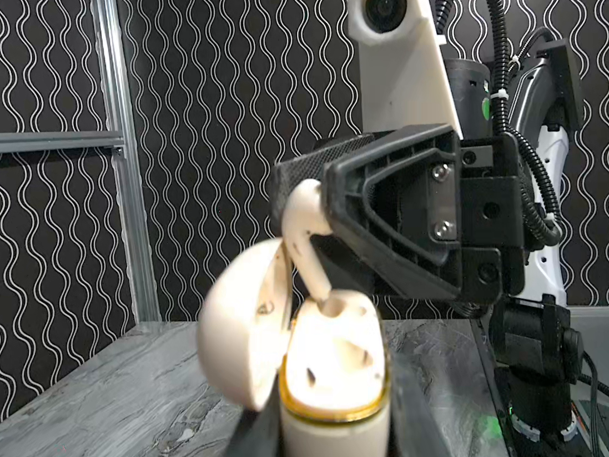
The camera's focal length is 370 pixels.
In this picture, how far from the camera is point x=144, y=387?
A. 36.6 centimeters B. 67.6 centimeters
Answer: B. 67.6 centimeters
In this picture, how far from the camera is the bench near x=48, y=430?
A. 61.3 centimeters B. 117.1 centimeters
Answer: A. 61.3 centimeters
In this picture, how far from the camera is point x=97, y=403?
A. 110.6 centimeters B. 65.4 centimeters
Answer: B. 65.4 centimeters
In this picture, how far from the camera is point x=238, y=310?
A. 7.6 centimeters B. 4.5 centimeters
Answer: A. 7.6 centimeters
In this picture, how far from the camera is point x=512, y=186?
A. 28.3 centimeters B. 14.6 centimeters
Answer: B. 14.6 centimeters
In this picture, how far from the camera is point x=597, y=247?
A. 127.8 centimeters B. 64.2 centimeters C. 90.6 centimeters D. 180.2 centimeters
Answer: B. 64.2 centimeters
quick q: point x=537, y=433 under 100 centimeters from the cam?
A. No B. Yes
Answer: B. Yes
